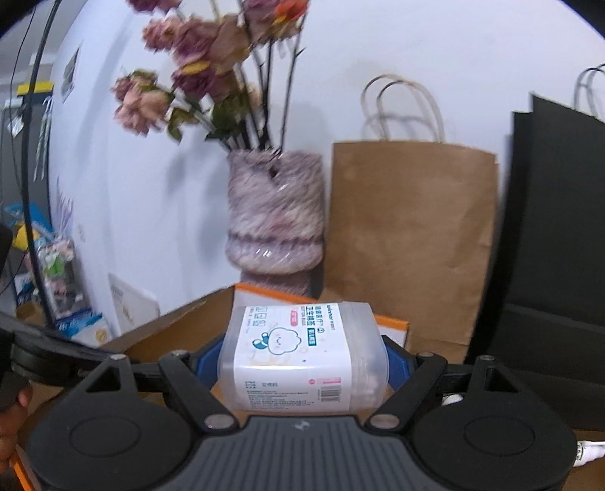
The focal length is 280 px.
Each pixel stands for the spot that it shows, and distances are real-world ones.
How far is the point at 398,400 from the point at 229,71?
0.312 m

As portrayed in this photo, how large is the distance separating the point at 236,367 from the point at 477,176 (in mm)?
296

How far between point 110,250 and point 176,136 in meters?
0.862

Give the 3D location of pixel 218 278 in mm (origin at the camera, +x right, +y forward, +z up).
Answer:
(-187, 600, -13)

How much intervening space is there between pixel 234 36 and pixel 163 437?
313mm

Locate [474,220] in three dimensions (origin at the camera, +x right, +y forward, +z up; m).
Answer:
(0.185, 0.262, 0.057)

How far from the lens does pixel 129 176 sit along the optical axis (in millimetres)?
718

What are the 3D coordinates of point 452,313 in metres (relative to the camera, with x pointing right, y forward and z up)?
(0.167, 0.285, -0.046)

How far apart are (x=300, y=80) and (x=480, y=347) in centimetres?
45.3

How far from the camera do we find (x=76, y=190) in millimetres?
1087

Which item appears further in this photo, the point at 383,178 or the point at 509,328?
the point at 383,178

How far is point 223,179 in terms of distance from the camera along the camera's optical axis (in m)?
0.517

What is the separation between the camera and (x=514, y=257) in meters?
0.208

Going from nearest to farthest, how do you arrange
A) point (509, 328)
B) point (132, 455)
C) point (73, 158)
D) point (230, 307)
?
1. point (132, 455)
2. point (509, 328)
3. point (230, 307)
4. point (73, 158)

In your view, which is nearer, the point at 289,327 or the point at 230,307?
the point at 289,327

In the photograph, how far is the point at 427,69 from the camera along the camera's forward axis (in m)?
0.279

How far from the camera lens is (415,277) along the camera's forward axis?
0.989ft

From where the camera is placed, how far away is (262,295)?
357mm

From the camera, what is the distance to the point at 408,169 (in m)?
0.290

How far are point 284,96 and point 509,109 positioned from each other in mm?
343

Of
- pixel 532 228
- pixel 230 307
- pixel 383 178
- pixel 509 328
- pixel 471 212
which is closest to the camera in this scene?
pixel 532 228

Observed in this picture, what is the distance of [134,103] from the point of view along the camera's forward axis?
253mm

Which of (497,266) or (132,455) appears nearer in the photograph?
(132,455)
